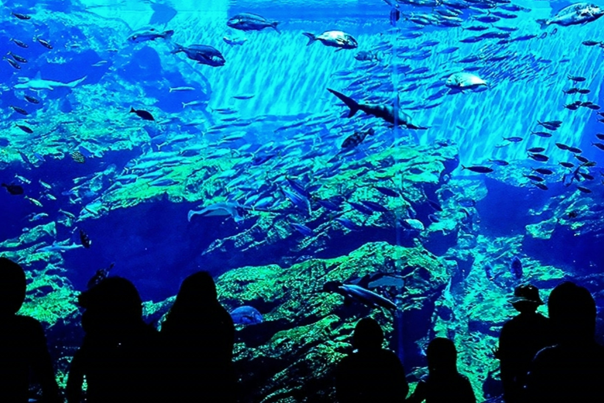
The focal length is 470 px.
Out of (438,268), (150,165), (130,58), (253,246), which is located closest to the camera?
(438,268)

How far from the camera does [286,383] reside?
16.9 ft

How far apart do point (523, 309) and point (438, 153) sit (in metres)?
13.9

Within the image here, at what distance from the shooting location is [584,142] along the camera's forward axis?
114 ft

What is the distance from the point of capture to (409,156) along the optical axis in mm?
15688

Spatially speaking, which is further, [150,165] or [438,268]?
[150,165]

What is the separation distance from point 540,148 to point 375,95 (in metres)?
9.97

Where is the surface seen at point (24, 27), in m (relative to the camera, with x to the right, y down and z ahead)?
(-15.30, -9.65, 27.25)

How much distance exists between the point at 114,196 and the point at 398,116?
12963 millimetres

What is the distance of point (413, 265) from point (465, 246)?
881 cm

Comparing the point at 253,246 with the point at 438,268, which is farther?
the point at 253,246

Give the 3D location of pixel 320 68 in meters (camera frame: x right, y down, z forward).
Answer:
(1.77, -12.02, 42.95)

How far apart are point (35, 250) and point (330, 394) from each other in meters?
13.7

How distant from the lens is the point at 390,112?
202 inches

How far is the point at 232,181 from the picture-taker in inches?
636

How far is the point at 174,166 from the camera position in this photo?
1744 centimetres

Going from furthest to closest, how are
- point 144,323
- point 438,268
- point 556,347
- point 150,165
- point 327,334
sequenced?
point 150,165 > point 438,268 > point 327,334 > point 144,323 > point 556,347

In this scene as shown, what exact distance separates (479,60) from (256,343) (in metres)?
13.2

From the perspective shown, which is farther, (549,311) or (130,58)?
(130,58)

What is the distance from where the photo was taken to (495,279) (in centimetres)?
1694

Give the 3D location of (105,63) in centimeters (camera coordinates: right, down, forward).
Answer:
(-1174, -829, 2935)

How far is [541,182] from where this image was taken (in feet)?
41.6

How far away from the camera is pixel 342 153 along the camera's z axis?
505 inches
